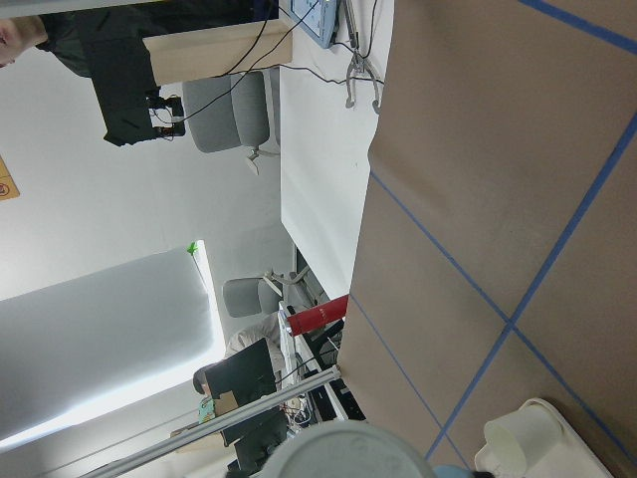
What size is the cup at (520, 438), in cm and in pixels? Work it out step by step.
Physical size ~ 9.7 cm
Edges: (494, 455), (554, 418)
Size in the image = sqrt((554 - 494)**2 + (455 - 418)**2) = 70 px
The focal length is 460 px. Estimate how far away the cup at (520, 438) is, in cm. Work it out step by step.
Distance from the camera = focal length * physical size / size in the image = 460 * 9.7 / 70 = 63.7 cm
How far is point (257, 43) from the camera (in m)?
1.281
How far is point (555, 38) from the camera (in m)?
0.486
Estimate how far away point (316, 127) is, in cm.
135.4
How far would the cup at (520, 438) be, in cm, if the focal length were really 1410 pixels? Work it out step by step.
Distance from the camera = focal length * physical size / size in the image = 1410 * 9.7 / 70 = 195.4 cm
